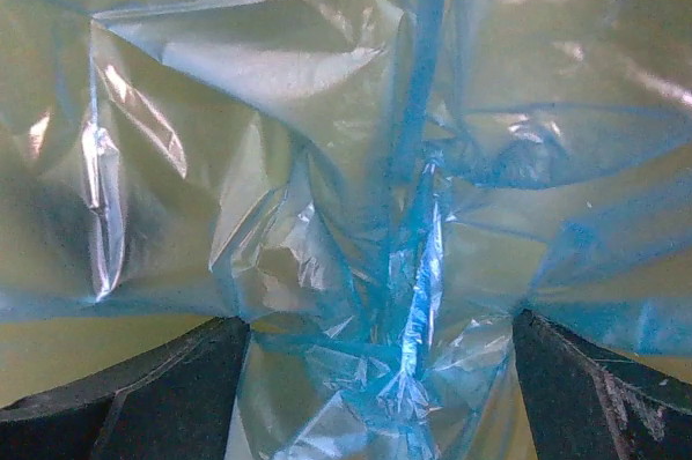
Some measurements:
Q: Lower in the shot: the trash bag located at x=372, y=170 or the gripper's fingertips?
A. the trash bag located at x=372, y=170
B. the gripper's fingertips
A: B. the gripper's fingertips
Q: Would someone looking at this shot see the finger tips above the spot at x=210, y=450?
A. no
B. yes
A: B. yes
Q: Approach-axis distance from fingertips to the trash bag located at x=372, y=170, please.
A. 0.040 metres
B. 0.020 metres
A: A. 0.040 metres
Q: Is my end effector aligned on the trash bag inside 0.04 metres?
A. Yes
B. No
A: A. Yes
